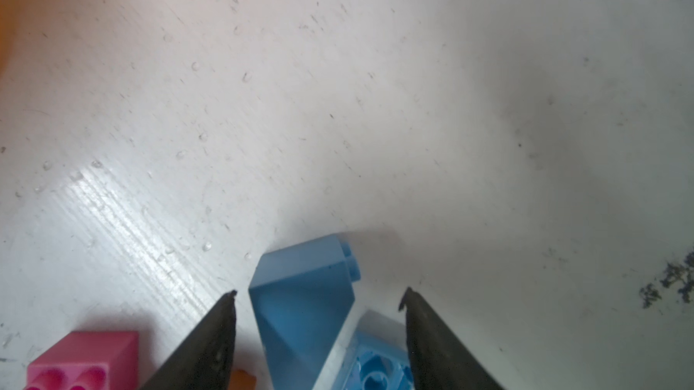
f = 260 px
(1) how far left-right is the pink brick at (90, 362) relative to the hand
(Unit: mm) Roughly is fine.
Solution: 96 to the left
(2) Please state the horizontal and vertical adjustment that aligns the gripper's axis with the blue lego at (301, 295). (Unit: mm) Roughly is fine.
Solution: 8 to the left, then 0 up
(3) how far away is the pink brick at (90, 362) from the camera in this shot
(Unit: mm) Roughly is fine. Just the number.
Solution: 107
